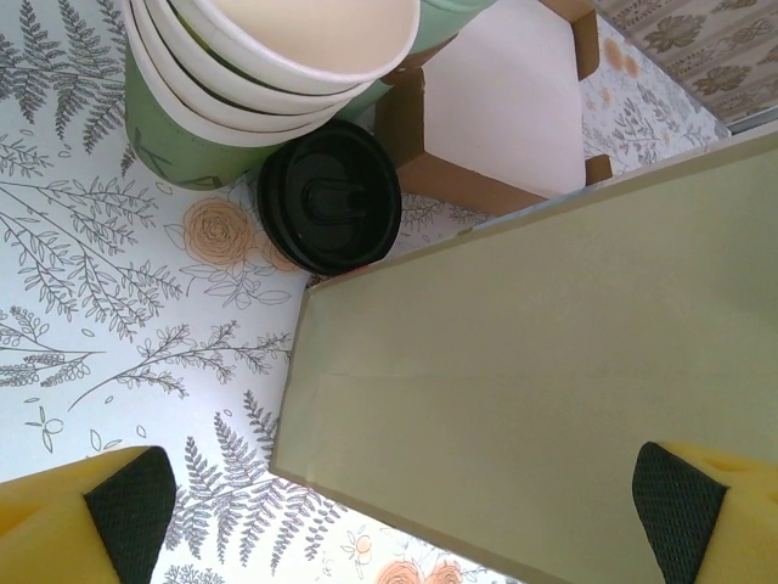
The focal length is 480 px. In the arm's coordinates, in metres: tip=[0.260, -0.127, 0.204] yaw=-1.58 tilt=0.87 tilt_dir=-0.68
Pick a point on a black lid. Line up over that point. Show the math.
Black lid: pixel (328, 189)
Spot straight below the gripper: (184, 418)
Gap right in the picture ≈ 0.069 m
Gap up in the picture ≈ 0.134 m
Picture right, in the arm's axes = (cos(yaw), sin(yaw)) = (cos(-1.58), sin(-1.58)) = (-0.009, -1.000)
Picture up, in the arm's axes = (-sin(yaw), cos(yaw)) = (1.000, -0.009)
Move = gap right × picture right + gap up × picture up = 0.069 × (-0.009, -1.000) + 0.134 × (1.000, -0.009) = (0.133, -0.070) m
New position = tip + move = (0.260, -0.127) + (0.133, -0.070) = (0.393, -0.197) m
Distance to move = √(0.133² + (-0.070)²) = 0.150 m
Lined up before the move (within 0.02 m)? 0.150 ≥ 0.02, so no
